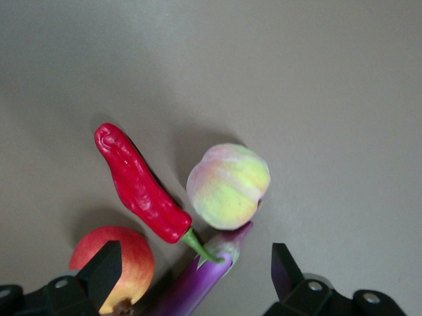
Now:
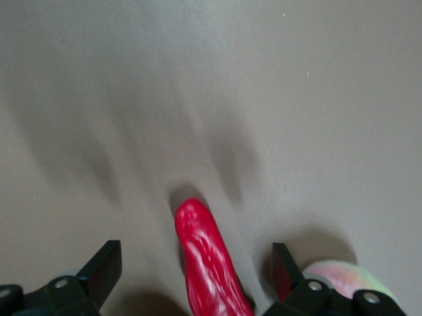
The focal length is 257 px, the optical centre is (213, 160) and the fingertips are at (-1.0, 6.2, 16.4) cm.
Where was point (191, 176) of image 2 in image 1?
[104, 107]
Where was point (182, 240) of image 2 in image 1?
[103, 153]
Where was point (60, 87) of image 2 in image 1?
out of view
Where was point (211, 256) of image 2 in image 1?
[127, 160]
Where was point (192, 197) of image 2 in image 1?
[105, 122]
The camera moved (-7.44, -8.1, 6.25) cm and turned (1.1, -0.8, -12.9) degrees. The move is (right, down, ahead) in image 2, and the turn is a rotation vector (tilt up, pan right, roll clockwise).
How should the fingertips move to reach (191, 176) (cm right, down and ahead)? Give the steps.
Same point in image 1: (104, 107)
Lens distortion: small
Corrected for the turn = (104, 107) rotated by (-1.1, 0.8, 12.9) degrees = (123, 90)
Disparity in y = 90 - 176 = -86 px
Pixels from centre = 90 - 160 = -70 px
Depth = (focal length · move down - pixels from centre · move ahead) / disparity = (257 · (-8.1) - (-70) · 6.25) / (-86) = (-2081.7 - (-437.5)) / (-86) = -1644.2 / (-86) = 19.1 cm
Right of the camera = (x - centre x) · depth / focal length = (191 - 213) · 19.1 / 257 = -1.6 cm
Down from the camera = (y - centre y) · depth / focal length = (176 - 160) · 19.1 / 257 = 1.2 cm
Offset = (right, down, depth) - fingertips = (-1.6, 1.2, 19.1) - (-1.0, 6.2, 16.4) = (-0.6, -5.0, 2.7) cm
Would the fingertips close on that exact spot? no
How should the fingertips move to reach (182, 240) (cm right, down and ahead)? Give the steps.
Same point in image 1: (103, 153)
Lens distortion: small
Corrected for the turn = (103, 153) rotated by (-1.1, 0.8, 12.9) degrees = (111, 134)
Disparity in y = 134 - 240 = -106 px
Pixels from centre = 134 - 160 = -26 px
Depth = (focal length · move down - pixels from centre · move ahead) / disparity = (257 · (-8.1) - (-26) · 6.25) / (-106) = (-2081.7 - (-162.5)) / (-106) = -1919.2 / (-106) = 18.1 cm
Right of the camera = (x - centre x) · depth / focal length = (182 - 213) · 18.1 / 257 = -2.2 cm
Down from the camera = (y - centre y) · depth / focal length = (240 - 160) · 18.1 / 257 = 5.6 cm
Offset = (right, down, depth) - fingertips = (-2.2, 5.6, 18.1) - (-1.0, 6.2, 16.4) = (-1.2, -0.6, 1.7) cm
Would the fingertips close on that exact spot? no
